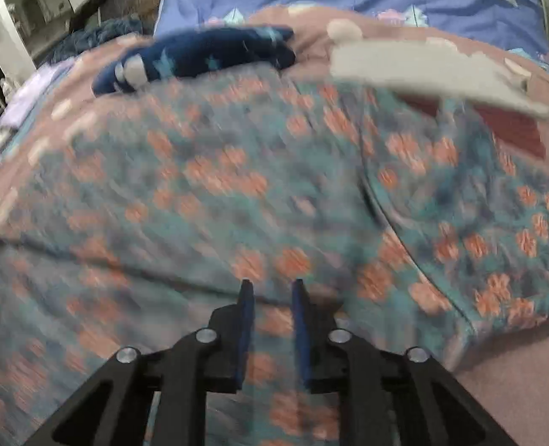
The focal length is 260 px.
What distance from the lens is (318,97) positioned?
18.7cm

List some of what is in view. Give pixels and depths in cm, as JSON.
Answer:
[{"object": "floral garment", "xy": [206, 189], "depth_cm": 15.8}, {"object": "grey-white garment", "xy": [430, 75], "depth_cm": 16.2}, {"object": "navy garment", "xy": [202, 61], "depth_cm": 28.8}]

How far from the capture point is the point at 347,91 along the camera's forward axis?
17.8 cm

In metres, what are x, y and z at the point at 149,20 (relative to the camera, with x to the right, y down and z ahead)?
(-0.483, -0.791, 0.692)

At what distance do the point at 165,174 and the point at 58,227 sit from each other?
115 millimetres

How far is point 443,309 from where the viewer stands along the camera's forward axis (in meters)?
0.088

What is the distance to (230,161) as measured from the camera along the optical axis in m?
0.169

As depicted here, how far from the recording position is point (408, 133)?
15.0cm

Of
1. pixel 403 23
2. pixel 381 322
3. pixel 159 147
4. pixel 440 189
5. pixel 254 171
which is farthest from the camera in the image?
pixel 403 23

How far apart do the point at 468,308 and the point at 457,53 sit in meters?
0.298

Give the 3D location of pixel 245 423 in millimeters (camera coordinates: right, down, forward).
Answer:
(-12, 86, 86)

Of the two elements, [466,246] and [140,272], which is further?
[140,272]

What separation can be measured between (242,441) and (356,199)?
0.133 metres

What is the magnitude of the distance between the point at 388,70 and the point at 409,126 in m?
0.065

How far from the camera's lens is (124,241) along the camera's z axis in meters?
0.146

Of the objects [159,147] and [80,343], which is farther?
[159,147]

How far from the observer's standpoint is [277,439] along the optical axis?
80mm

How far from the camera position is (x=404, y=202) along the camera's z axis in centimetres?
12.2
